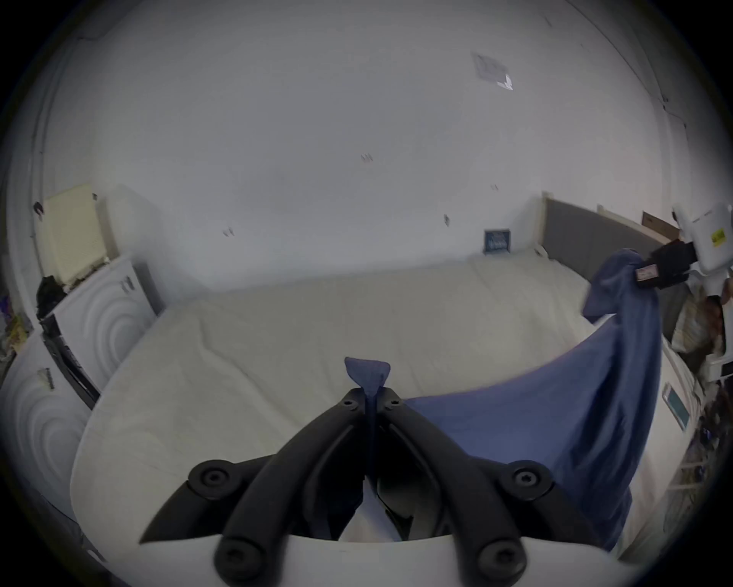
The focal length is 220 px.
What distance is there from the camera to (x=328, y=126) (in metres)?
0.67

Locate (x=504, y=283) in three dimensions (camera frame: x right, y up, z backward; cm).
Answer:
(50.7, 4.0, -69.9)

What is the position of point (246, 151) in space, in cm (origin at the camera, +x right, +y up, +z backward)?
(-48.7, 57.8, -66.8)

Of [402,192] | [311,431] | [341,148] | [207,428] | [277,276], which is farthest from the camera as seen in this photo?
[277,276]

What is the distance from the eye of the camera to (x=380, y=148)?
2.423ft

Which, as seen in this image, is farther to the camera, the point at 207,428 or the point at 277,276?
the point at 277,276

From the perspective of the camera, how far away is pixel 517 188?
2.800 ft

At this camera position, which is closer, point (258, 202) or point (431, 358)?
point (431, 358)

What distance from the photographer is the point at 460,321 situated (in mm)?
554

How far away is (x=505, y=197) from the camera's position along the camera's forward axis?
0.87m

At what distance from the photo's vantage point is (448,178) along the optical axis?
820 millimetres

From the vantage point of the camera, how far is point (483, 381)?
379mm

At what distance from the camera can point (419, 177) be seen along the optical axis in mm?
810

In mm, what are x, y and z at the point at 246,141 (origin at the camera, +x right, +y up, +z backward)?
(-488, 617, -647)

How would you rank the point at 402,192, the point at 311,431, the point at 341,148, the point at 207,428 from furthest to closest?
the point at 402,192 → the point at 341,148 → the point at 207,428 → the point at 311,431

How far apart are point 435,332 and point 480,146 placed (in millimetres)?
869

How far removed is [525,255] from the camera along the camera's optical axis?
2.981ft

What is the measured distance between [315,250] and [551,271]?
3.423 feet

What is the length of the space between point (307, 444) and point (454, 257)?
3.496 ft

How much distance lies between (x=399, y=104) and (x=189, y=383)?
1.18m

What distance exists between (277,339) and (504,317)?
63.8 cm

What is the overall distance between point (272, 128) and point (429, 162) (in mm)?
657
